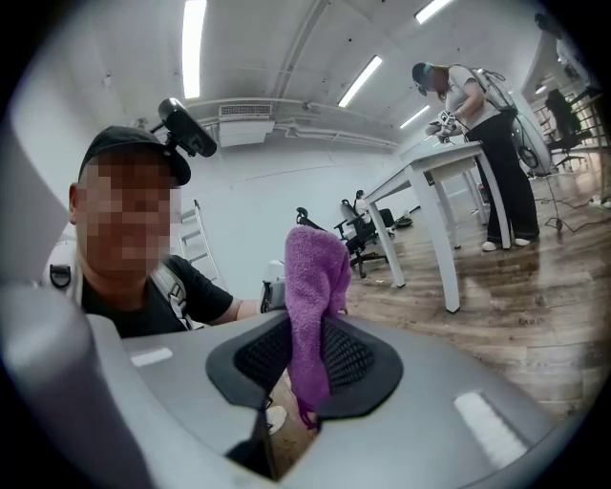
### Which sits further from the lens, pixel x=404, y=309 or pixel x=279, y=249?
pixel x=279, y=249

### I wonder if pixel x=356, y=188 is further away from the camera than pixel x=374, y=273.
yes

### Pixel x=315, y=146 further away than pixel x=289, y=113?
yes

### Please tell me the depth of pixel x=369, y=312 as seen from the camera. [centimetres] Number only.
89

